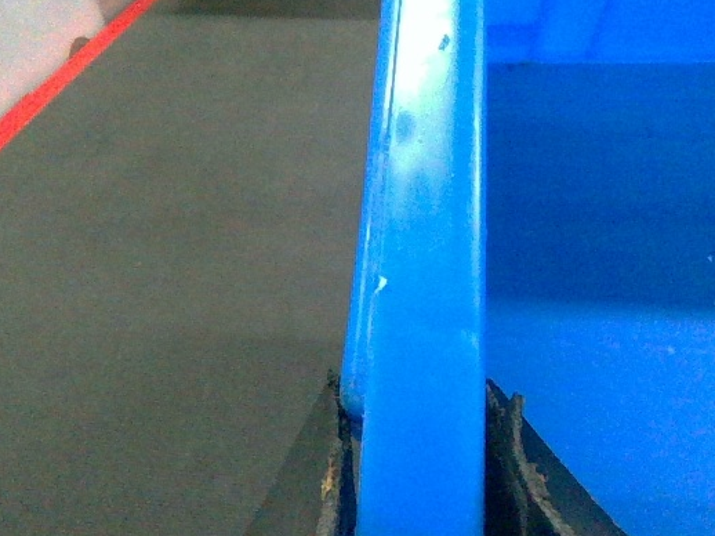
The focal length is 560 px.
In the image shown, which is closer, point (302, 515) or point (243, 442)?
point (302, 515)

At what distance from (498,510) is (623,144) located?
232 millimetres

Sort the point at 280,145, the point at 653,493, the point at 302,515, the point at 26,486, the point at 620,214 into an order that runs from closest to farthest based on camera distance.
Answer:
the point at 302,515, the point at 653,493, the point at 620,214, the point at 26,486, the point at 280,145

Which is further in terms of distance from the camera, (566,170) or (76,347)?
(76,347)

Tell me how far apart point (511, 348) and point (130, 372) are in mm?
296

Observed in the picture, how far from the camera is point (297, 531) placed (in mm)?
65

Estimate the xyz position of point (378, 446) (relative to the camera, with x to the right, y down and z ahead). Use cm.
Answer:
(0.3, 2.2, 6.8)

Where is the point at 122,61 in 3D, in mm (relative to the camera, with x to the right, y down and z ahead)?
(-339, -298, 807)

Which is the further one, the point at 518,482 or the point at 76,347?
the point at 76,347

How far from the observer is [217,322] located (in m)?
0.442

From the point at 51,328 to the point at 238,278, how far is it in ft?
0.499

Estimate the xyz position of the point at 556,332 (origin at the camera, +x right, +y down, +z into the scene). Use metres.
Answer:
(0.084, 0.027, 0.234)

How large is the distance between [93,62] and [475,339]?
867 millimetres

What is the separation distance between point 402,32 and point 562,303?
174mm

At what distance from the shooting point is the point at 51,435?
380 millimetres

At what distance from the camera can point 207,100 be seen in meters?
0.721

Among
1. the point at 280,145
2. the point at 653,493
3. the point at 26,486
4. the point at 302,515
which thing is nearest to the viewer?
the point at 302,515

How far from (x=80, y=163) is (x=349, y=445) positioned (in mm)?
642

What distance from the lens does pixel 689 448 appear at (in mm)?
209

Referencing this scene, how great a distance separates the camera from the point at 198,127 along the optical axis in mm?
676

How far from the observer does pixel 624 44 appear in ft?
0.873

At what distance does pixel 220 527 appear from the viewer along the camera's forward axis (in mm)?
354

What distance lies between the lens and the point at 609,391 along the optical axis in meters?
0.219
